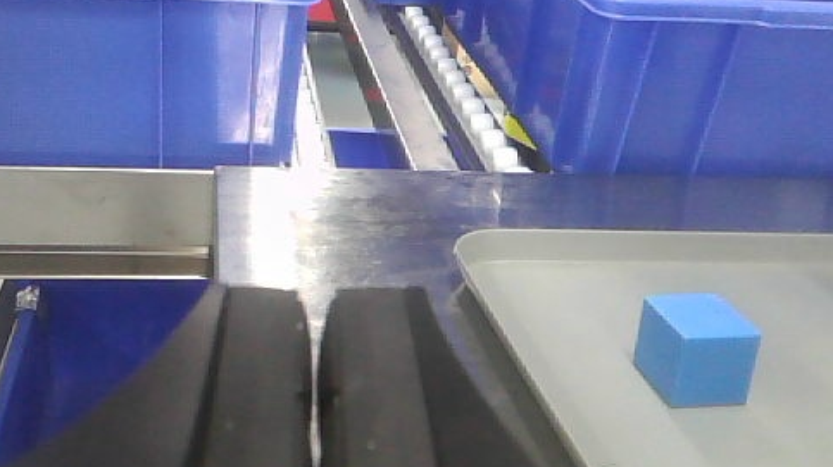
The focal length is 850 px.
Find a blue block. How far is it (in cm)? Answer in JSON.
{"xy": [697, 345], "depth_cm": 35.6}
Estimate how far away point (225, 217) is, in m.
0.523
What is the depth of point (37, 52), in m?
0.574
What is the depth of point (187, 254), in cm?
65.9
